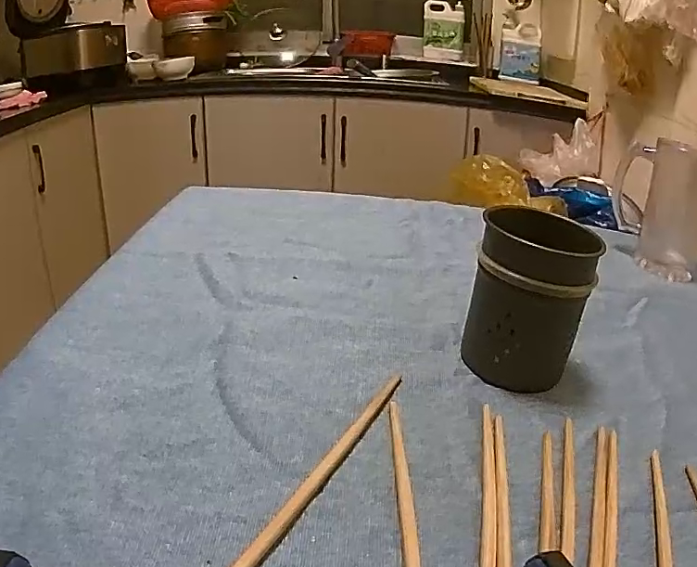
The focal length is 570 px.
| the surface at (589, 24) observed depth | 138.5 centimetres. |
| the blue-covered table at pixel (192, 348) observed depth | 36.7 centimetres. |
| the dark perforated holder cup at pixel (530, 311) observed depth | 32.7 centimetres. |
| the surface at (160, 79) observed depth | 157.6 centimetres. |
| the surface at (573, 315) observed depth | 33.3 centimetres. |
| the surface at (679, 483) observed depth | 28.2 centimetres. |
